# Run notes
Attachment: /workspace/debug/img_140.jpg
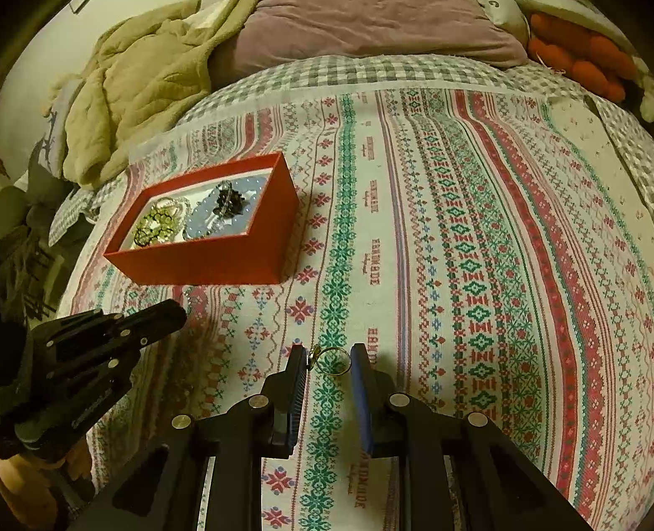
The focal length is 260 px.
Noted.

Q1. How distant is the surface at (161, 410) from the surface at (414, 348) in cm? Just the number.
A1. 19

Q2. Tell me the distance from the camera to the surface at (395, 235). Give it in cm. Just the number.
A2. 19

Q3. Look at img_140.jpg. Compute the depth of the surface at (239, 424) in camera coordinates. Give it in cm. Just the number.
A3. 6

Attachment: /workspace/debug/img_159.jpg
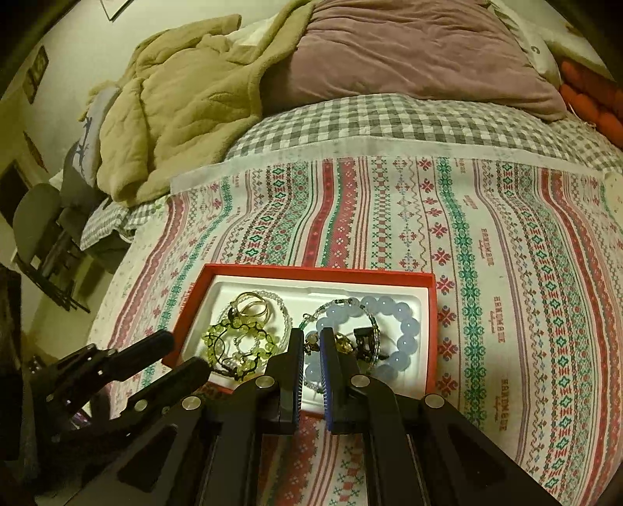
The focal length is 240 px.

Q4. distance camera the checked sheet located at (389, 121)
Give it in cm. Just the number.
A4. 29

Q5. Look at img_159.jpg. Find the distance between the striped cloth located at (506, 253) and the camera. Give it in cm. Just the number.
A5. 17

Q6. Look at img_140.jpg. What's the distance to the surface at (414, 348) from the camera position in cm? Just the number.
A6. 14

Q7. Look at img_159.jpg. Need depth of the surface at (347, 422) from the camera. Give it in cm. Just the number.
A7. 7

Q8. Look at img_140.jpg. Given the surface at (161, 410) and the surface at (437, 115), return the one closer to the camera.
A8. surface at (161, 410)

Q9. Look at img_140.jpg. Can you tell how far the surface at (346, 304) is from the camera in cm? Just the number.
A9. 17

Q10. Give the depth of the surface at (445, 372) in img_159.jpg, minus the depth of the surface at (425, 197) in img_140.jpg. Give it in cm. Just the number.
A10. -6

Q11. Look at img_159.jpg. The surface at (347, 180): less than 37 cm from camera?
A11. yes

